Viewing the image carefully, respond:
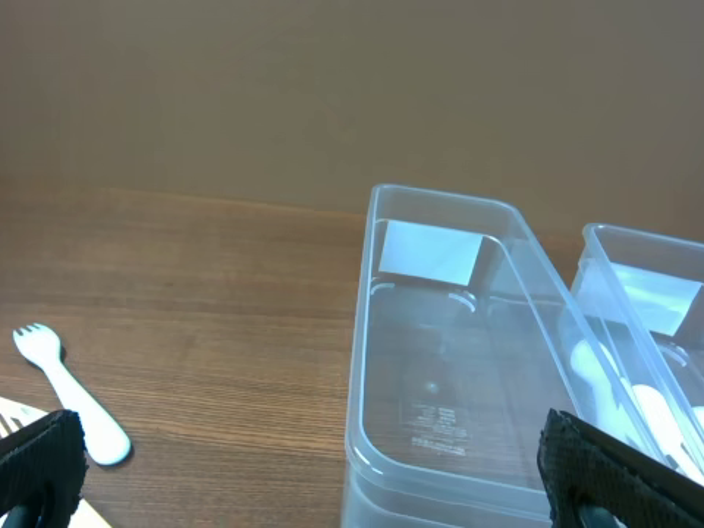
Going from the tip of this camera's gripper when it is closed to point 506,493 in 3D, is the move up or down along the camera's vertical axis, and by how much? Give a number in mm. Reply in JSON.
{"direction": "down", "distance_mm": 53}

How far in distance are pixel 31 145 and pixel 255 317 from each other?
40.9 centimetres

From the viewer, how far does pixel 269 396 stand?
1.073ft

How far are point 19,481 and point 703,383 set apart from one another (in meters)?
0.49

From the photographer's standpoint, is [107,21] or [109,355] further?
[107,21]

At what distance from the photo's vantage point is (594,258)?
40.2cm

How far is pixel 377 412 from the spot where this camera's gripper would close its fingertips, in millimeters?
246

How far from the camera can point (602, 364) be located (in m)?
0.30

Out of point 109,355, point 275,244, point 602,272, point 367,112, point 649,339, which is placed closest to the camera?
point 649,339

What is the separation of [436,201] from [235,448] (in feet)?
0.91

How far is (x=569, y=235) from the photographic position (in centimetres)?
65.9

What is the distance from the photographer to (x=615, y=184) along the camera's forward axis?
0.63 metres

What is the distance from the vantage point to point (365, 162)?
23.57 inches

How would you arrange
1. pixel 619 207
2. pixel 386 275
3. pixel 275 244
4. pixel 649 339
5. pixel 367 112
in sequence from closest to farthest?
pixel 649 339 < pixel 386 275 < pixel 275 244 < pixel 367 112 < pixel 619 207

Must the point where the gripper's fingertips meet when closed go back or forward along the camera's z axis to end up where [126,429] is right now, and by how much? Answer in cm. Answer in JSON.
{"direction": "forward", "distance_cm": 19.0}

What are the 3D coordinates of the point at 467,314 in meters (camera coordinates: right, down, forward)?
(0.107, 0.047, 0.455)

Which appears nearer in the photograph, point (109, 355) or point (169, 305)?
point (109, 355)

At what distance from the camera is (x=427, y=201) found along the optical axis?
447 millimetres

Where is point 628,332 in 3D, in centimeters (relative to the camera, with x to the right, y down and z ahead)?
(17.1, 4.2, 30.7)

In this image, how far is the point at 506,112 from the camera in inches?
22.67

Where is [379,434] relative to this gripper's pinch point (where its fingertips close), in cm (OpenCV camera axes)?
(2.6, 7.8, 21.9)

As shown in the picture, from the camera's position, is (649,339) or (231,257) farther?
(231,257)

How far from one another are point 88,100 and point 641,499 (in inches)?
24.99

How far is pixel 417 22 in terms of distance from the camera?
20.55 inches

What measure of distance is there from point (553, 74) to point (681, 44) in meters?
0.14

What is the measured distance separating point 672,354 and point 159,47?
1.987 ft

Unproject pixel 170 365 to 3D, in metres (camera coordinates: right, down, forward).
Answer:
(-0.132, 0.074, 0.337)
